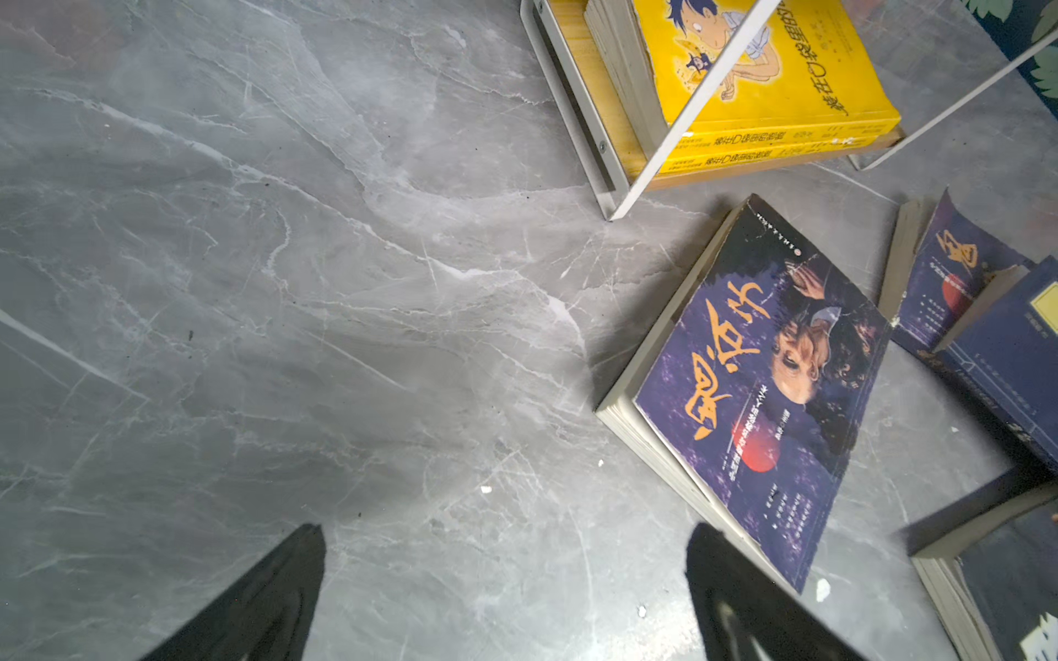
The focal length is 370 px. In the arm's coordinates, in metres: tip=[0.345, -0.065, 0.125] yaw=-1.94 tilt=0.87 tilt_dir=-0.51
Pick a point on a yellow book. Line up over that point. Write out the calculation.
Yellow book: at (802, 90)
Going straight down, the gripper lands at: (468, 524)
Error right in the picture ≈ 0.227 m
Error up in the picture ≈ 0.265 m
Picture right, in the arm's axes = (cos(yaw), sin(yaw)) = (cos(-1.94), sin(-1.94)) = (-0.361, -0.933)
Picture up, in the arm's axes = (-sin(yaw), cos(yaw)) = (0.933, -0.361)
Move = error right × picture right + error up × picture up = 0.227 × (-0.361, -0.933) + 0.265 × (0.933, -0.361) = (0.165, -0.307) m
Goal = tip + move = (0.345, -0.065) + (0.165, -0.307) = (0.510, -0.372) m
Distance to move = √(0.165² + (-0.307)²) = 0.349 m
Lined up already (within 0.02 m)? 0.349 ≥ 0.02, so no
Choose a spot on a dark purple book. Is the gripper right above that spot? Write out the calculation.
Dark purple book: at (755, 391)
Going straight down, the gripper lands at: (468, 524)
Error right in the picture ≈ 0.176 m
Error up in the picture ≈ 0.069 m
Picture right, in the arm's axes = (cos(yaw), sin(yaw)) = (cos(-1.94), sin(-1.94)) = (-0.361, -0.933)
Picture up, in the arm's axes = (-sin(yaw), cos(yaw)) = (0.933, -0.361)
Move = error right × picture right + error up × picture up = 0.176 × (-0.361, -0.933) + 0.069 × (0.933, -0.361) = (0.001, -0.189) m
Goal = tip + move = (0.345, -0.065) + (0.001, -0.189) = (0.346, -0.254) m
Distance to move = √(0.001² + (-0.189)²) = 0.189 m
Lined up (within 0.02 m)? 0.189 ≥ 0.02, so no
